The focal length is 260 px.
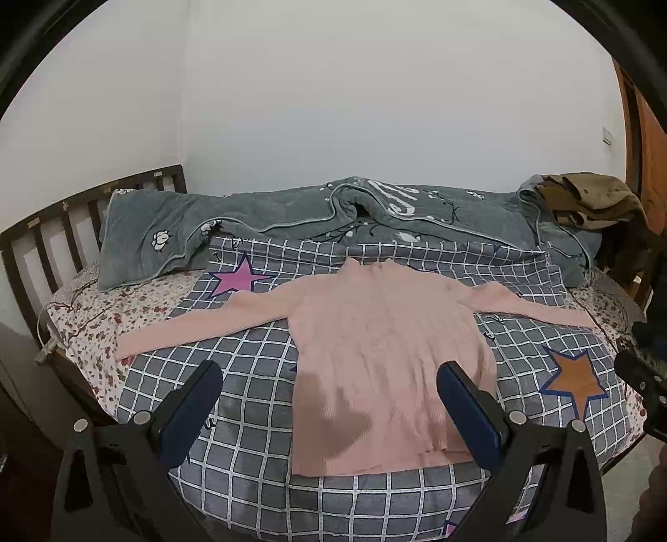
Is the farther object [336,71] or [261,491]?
[336,71]

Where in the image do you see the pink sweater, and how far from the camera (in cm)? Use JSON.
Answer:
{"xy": [388, 355], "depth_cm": 38.5}

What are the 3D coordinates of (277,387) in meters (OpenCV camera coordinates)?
(-0.078, 0.143, 0.351)

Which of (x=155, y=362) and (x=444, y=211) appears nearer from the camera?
(x=155, y=362)

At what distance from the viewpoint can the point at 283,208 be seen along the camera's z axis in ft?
2.45

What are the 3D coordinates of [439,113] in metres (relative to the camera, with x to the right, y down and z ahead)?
(0.448, -0.724, 0.803)

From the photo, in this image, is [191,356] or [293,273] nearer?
[191,356]

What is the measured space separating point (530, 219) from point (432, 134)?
20.54 inches

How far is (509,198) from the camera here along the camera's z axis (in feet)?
2.67

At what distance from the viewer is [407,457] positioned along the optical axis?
0.867ft

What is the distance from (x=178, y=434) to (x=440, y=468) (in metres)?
0.33

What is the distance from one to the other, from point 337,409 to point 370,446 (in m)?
0.07

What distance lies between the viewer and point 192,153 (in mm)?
1013

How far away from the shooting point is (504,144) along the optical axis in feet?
2.61

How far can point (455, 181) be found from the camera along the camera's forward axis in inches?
36.23

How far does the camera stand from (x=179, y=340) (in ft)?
1.38

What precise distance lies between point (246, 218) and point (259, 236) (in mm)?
99

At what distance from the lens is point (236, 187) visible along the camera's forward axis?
109.7 centimetres

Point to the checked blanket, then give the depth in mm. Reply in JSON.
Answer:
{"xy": [250, 400], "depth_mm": 335}
